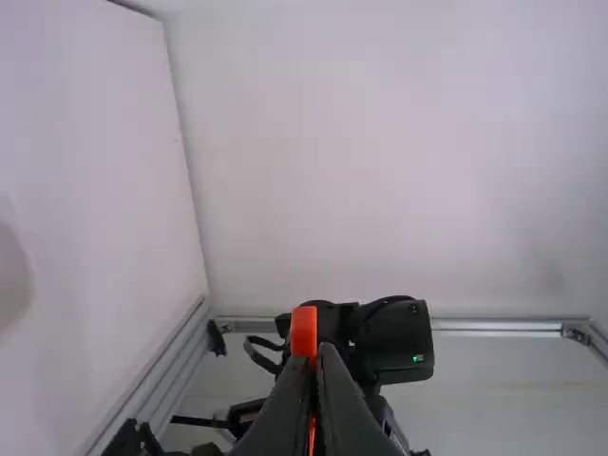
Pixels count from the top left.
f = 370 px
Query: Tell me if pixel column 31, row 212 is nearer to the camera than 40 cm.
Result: No.
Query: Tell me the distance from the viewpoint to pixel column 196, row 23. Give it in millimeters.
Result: 836 mm.
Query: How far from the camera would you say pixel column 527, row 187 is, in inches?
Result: 33.8 in.
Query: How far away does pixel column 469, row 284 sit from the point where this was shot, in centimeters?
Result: 95.4 cm.
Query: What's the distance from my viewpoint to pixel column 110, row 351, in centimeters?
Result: 63.6 cm.
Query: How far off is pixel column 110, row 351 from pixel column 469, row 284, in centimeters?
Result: 82.3 cm.
